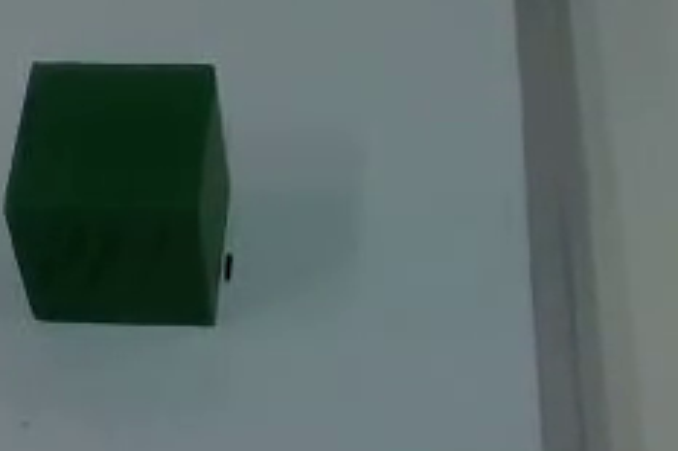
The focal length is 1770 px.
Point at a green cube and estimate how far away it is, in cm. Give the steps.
Location: (120, 155)
Opposite edges: (117, 65), (117, 321)
Span in the image = 321 − 65 = 256 px
Real span ≈ 6.7 cm
Distance from the camera = focal length × real span ÷ span in the image = 1770 × 6.7 ÷ 256 = 46.3 cm
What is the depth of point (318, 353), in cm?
45.8
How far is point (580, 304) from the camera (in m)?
0.464
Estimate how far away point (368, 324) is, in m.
0.463
